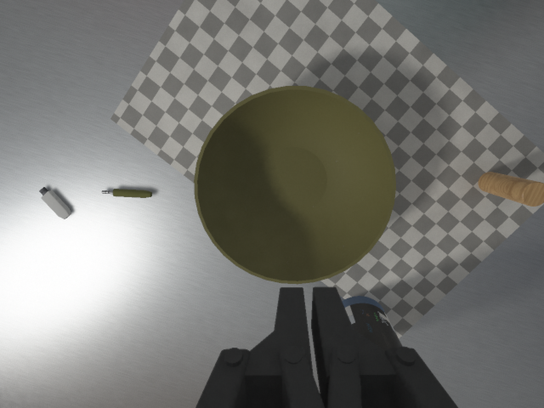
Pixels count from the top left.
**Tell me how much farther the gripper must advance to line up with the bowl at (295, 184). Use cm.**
21.7 centimetres.

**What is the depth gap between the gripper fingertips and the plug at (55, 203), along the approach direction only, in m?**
0.223 metres.

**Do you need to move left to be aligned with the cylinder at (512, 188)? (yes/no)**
No.

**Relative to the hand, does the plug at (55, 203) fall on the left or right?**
Left.

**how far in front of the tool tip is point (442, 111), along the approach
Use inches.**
9.0 inches.

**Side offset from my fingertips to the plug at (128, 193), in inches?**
6.6 inches to the left.

